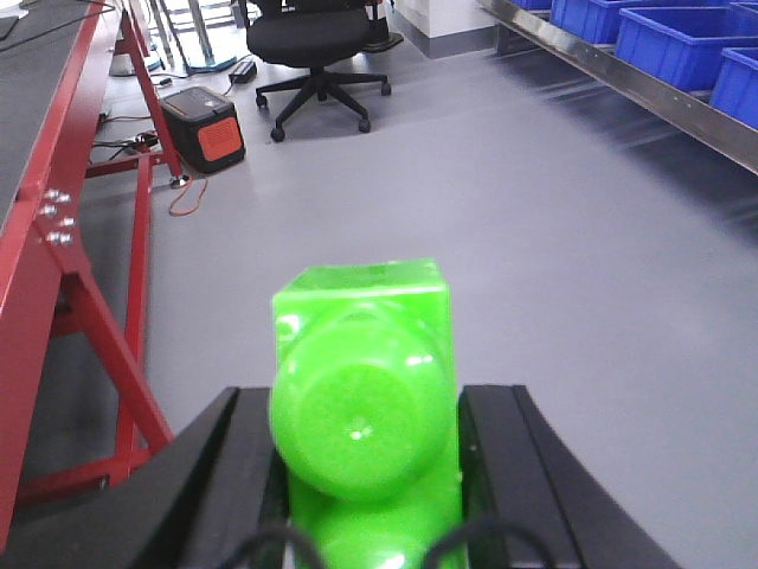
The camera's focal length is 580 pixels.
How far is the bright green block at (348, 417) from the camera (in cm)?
8.6
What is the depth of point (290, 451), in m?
0.085
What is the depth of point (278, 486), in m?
0.095
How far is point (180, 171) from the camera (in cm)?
227.0
